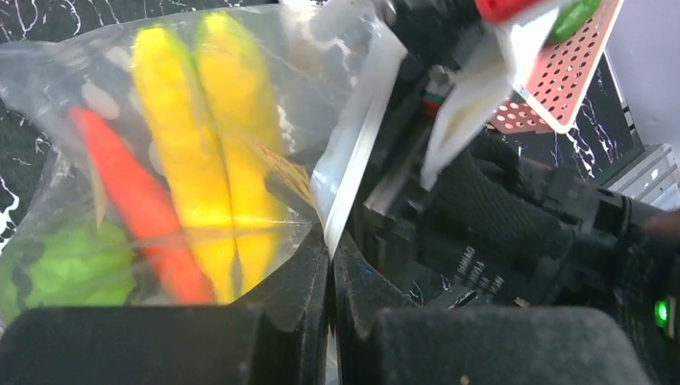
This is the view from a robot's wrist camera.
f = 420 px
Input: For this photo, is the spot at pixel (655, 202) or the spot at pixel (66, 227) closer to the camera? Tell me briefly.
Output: The closer one is the spot at pixel (66, 227).
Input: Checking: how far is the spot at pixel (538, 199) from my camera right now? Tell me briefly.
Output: About 5.8 in from the camera.
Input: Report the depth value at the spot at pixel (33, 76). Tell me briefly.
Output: Close to 11.5 in.
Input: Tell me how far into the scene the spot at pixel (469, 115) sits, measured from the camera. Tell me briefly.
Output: Depth: 5.4 in.
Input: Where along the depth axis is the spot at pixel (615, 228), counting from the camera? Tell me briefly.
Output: Looks like 5.5 in.
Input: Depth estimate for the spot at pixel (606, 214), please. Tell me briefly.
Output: Roughly 5.6 in.
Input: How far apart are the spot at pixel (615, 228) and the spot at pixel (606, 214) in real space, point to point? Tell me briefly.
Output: The distance is about 0.2 in.
